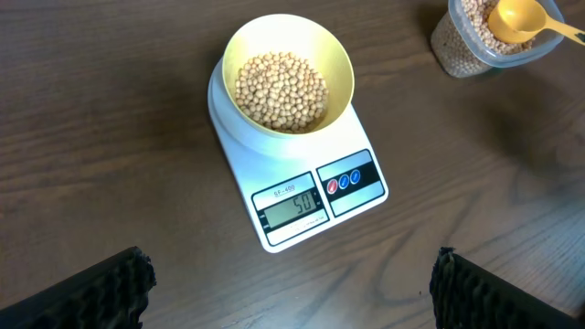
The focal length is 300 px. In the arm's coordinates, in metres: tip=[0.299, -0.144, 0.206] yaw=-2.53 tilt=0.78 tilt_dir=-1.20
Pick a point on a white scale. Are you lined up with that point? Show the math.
White scale: at (292, 166)
Spot straight below the gripper: (243, 260)
Gap right in the image: about 0.041 m
Gap up in the image: about 0.092 m
Image right, in the arm's axes = (cos(yaw), sin(yaw)) = (cos(-2.53), sin(-2.53)) = (-0.819, -0.574)
Image up, in the arm's axes = (-sin(yaw), cos(yaw)) = (0.574, -0.819)
Move = gap right * image right + gap up * image up = 0.041 * (-0.819, -0.574) + 0.092 * (0.574, -0.819) = (0.019, -0.099) m
New position = tip + move = (0.299, -0.144) + (0.019, -0.099) = (0.318, -0.243) m
Length of the move = sqrt(0.019^2 + (-0.099)^2) = 0.101 m
Lined up (within 0.02 m)? 0.101 >= 0.02, so no
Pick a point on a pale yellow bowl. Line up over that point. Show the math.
Pale yellow bowl: at (288, 34)
Spot straight below the gripper: (243, 260)
Gap right in the image: about 0.025 m
Gap up in the image: about 0.212 m
Image right, in the arm's axes = (cos(yaw), sin(yaw)) = (cos(-2.53), sin(-2.53)) = (-0.819, -0.574)
Image up, in the arm's axes = (-sin(yaw), cos(yaw)) = (0.574, -0.819)
Move = gap right * image right + gap up * image up = 0.025 * (-0.819, -0.574) + 0.212 * (0.574, -0.819) = (0.101, -0.188) m
New position = tip + move = (0.299, -0.144) + (0.101, -0.188) = (0.400, -0.332) m
Length of the move = sqrt(0.101^2 + (-0.188)^2) = 0.213 m
Lined up to begin with (within 0.02 m)? 0.213 >= 0.02, so no
